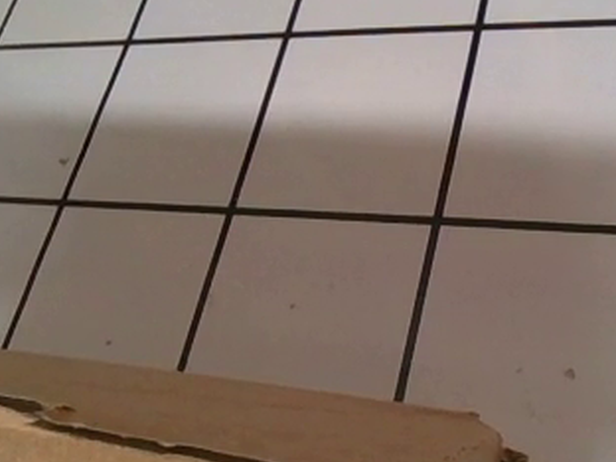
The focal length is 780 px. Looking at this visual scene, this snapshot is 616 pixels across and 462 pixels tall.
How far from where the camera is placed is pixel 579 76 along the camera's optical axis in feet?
1.062

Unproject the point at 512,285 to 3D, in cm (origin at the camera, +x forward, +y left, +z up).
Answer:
(29.3, -7.9, -2.1)

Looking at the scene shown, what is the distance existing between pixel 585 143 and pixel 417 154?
0.072 metres

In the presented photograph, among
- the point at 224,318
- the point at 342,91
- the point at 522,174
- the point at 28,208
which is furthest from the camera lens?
the point at 28,208

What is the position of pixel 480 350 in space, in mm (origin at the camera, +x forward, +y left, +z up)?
(286, -65, -45)

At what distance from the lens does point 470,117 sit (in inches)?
13.26

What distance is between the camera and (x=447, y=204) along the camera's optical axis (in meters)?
0.321

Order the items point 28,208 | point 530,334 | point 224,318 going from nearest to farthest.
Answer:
point 530,334 → point 224,318 → point 28,208

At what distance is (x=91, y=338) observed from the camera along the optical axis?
1.200ft

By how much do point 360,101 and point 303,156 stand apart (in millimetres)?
37

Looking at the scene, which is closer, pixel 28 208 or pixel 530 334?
pixel 530 334

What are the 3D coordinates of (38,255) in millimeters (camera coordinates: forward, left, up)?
(403, 131, -13)

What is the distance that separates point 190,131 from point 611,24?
205 mm

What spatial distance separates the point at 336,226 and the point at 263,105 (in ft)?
0.275

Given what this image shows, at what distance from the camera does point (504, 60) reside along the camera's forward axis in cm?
34.3

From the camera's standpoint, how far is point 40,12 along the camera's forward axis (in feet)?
1.627

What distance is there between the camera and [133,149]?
16.18 inches

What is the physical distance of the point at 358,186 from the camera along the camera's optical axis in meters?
0.344

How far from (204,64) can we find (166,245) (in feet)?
0.342

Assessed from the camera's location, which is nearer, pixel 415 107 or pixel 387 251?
pixel 387 251

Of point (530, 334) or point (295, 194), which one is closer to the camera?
point (530, 334)

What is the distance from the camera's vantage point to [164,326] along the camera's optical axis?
35.2cm

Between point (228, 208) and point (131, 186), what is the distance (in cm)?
5.9
